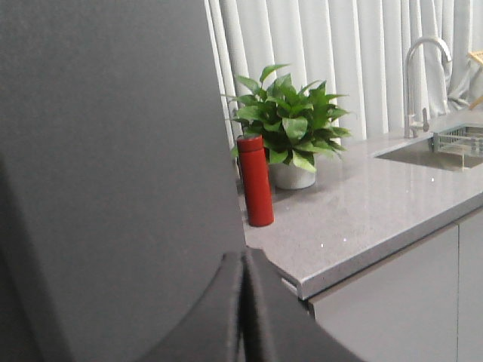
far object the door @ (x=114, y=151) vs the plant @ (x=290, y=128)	plant
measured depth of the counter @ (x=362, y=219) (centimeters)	92.7
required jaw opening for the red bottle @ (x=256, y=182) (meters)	0.068
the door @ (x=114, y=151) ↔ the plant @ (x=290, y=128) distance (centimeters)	72.5
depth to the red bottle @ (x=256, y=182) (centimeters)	95.9
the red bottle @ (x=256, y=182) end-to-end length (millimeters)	241
